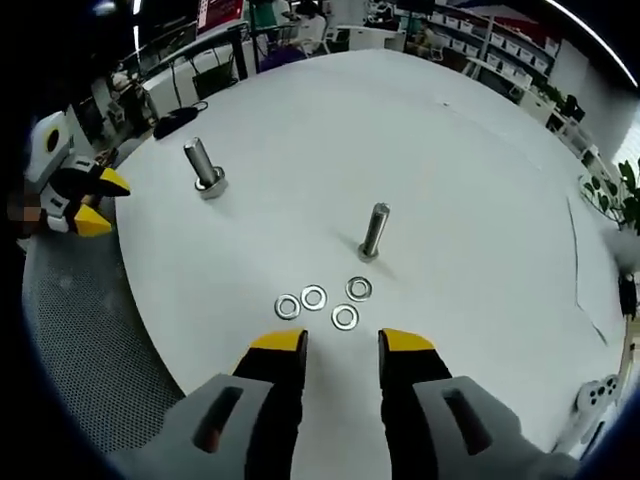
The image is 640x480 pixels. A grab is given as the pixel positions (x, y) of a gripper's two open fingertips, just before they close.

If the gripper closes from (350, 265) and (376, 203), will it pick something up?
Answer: Yes

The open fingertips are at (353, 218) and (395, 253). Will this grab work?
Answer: Yes

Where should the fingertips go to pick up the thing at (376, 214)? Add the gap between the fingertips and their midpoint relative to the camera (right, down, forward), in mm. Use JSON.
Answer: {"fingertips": [[343, 225], [402, 245]], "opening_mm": 43, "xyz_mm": [27, -2, 143]}

